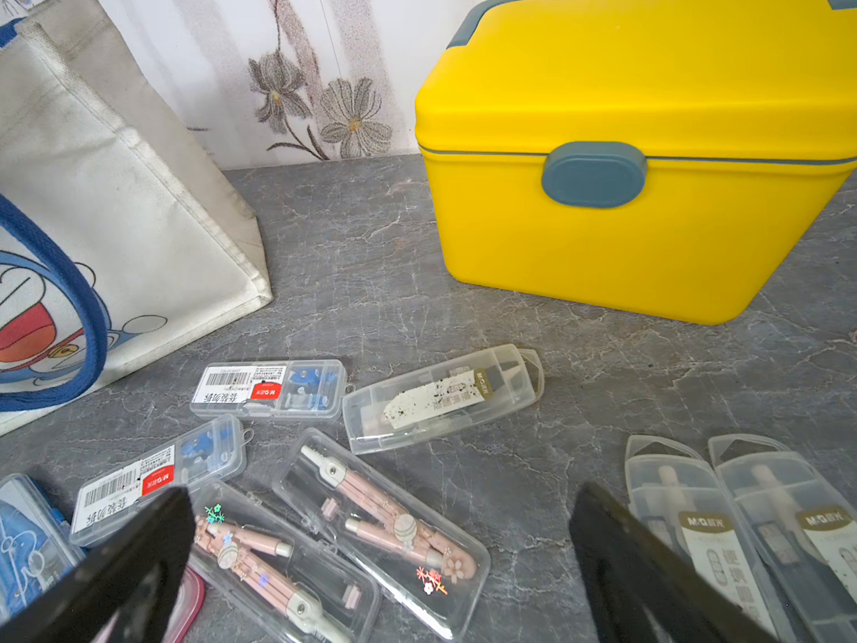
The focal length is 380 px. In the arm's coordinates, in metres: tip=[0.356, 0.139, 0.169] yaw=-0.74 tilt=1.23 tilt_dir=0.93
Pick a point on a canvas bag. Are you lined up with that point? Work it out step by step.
Canvas bag: at (45, 241)
Where the gripper would land, going straight down: (452, 601)
Gap right in the image ~ -0.202 m
Gap up in the image ~ 0.146 m
Image right, in the arm's axes = (cos(yaw), sin(yaw)) = (cos(-0.74), sin(-0.74)) = (0.738, -0.674)
Image up, in the arm's axes = (-sin(yaw), cos(yaw)) = (0.674, 0.738)
Move = gap right * image right + gap up * image up = -0.202 * (0.738, -0.674) + 0.146 * (0.674, 0.738) = (-0.051, 0.244) m
Target = tip + move = (0.356, 0.139) + (-0.051, 0.244) = (0.305, 0.383) m
Length of the move = sqrt((-0.051)**2 + 0.244**2) = 0.249 m
Lined up (within 0.02 m)? 0.249 >= 0.02, so no
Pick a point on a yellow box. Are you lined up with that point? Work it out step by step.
Yellow box: at (647, 121)
Where the gripper would land, going straight down: (452, 601)
Gap right in the image ~ 0.126 m
Gap up in the image ~ 0.146 m
Image right, in the arm's axes = (cos(yaw), sin(yaw)) = (cos(-0.74), sin(-0.74)) = (0.738, -0.674)
Image up, in the arm's axes = (-sin(yaw), cos(yaw)) = (0.674, 0.738)
Move = gap right * image right + gap up * image up = 0.126 * (0.738, -0.674) + 0.146 * (0.674, 0.738) = (0.191, 0.023) m
Target = tip + move = (0.356, 0.139) + (0.191, 0.023) = (0.547, 0.162) m
Length of the move = sqrt(0.191**2 + 0.023**2) = 0.192 m
Lined up (within 0.02 m)? 0.192 >= 0.02, so no
